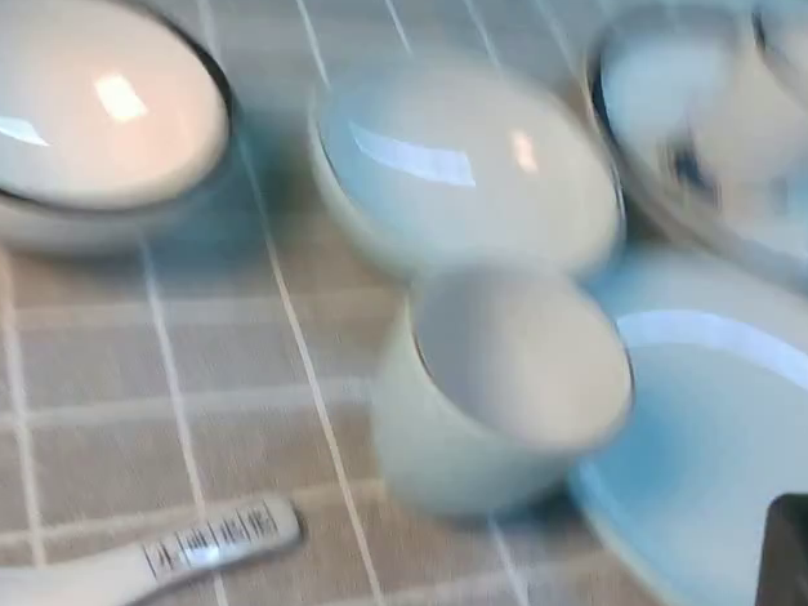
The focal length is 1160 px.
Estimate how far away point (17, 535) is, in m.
0.330
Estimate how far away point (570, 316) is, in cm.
37.6
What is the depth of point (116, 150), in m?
0.405
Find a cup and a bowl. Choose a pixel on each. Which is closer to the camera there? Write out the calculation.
Cup: at (503, 382), depth: about 37.4 cm
Bowl: at (57, 98), depth: about 41.1 cm
Comparison: 37.4 < 41.1
Answer: cup
